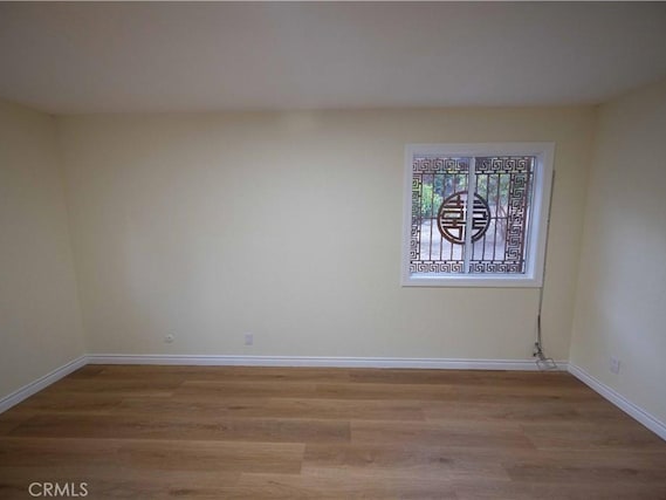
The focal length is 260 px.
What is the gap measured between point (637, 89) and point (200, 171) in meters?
3.44

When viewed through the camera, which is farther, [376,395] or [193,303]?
[193,303]

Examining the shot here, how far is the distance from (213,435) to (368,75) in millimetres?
2575

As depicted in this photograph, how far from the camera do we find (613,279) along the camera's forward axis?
80.4 inches

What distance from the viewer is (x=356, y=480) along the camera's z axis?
1.45m

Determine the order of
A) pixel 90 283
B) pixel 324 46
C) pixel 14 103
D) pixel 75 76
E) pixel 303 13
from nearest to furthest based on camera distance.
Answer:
pixel 303 13 → pixel 324 46 → pixel 75 76 → pixel 14 103 → pixel 90 283

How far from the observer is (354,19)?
121cm

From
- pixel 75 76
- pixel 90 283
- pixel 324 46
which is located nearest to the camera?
pixel 324 46

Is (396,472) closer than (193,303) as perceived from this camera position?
Yes

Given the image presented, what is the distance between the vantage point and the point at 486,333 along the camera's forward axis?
248cm

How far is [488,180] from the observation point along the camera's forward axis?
7.81 feet

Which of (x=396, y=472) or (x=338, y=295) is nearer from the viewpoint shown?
(x=396, y=472)

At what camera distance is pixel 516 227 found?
7.97 ft

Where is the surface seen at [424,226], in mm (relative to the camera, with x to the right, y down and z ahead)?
(863, -221, 2469)

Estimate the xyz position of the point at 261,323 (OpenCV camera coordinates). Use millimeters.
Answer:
(-692, 720, 2599)

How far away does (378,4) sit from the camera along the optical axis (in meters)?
1.11

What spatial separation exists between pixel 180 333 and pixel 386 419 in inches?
81.3

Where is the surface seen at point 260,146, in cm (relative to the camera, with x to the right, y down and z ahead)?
(-64, -92, 236)

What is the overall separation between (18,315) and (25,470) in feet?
3.86

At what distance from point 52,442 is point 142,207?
180cm

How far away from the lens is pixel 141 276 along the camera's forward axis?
2574mm

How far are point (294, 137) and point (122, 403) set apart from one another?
102 inches

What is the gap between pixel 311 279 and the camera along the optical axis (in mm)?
2520
